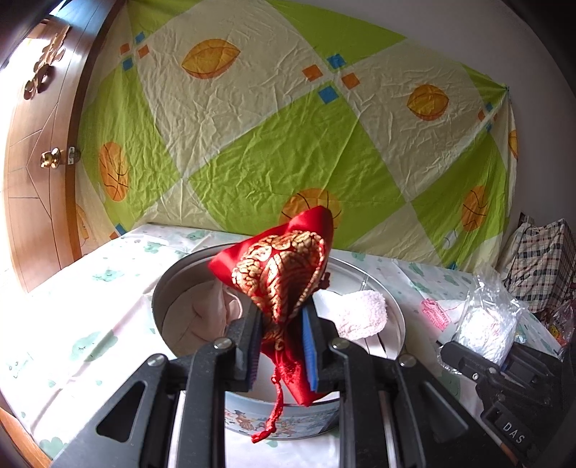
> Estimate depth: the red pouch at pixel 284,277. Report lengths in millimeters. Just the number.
107
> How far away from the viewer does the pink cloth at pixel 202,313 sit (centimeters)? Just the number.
24.3
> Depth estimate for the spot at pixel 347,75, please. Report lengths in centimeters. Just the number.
37.8
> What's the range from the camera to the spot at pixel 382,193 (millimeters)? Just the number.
484
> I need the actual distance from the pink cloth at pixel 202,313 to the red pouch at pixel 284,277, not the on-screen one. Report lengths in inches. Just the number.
7.1
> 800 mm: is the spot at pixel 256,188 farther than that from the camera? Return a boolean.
false
